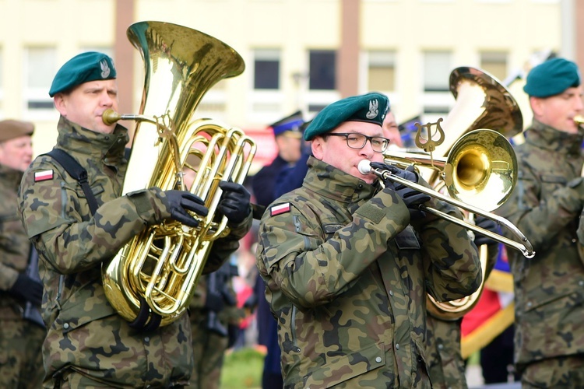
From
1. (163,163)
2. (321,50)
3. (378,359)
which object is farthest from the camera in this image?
(321,50)

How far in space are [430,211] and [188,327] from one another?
2.62m

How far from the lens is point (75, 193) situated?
33.4ft

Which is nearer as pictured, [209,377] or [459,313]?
[459,313]

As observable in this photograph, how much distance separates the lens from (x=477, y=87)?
12.0 metres

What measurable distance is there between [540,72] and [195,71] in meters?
2.98

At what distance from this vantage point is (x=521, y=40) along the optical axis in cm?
5572

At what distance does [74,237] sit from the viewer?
31.5 feet

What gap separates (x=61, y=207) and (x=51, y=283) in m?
0.49

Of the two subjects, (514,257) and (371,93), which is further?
(514,257)

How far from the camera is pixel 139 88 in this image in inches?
2143

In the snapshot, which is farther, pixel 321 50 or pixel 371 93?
pixel 321 50

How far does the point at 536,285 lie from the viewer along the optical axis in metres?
12.5

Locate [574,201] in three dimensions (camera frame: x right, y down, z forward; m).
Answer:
(1.62, 0.04, 11.89)

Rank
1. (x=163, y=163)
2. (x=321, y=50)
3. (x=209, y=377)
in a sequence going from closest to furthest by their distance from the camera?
(x=163, y=163)
(x=209, y=377)
(x=321, y=50)

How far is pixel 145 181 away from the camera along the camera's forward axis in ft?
33.6

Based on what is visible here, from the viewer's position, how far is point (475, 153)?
359 inches

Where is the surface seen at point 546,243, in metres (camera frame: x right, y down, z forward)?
(1.51, 0.29, 12.27)

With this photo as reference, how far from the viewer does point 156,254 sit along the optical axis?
10.3 metres

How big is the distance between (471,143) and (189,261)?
1.91 m

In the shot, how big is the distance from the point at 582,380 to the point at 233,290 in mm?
4860

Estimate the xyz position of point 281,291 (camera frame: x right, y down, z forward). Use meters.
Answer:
(-0.04, 0.41, 8.66)

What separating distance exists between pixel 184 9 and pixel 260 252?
46758mm
